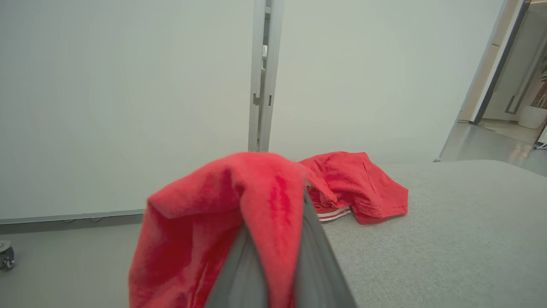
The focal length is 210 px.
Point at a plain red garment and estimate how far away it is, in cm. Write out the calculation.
Position in the image: (352, 184)
Opposite edges: (354, 153), (354, 214)
Apparent size = 214 − 153 = 61 px
Real size ≈ 11.6 cm
Depth = focal length × real size / apparent size = 210 × 11.6 / 61 = 39.9 cm
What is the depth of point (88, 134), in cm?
60.1
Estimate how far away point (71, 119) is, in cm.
57.2
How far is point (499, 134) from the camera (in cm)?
301.6
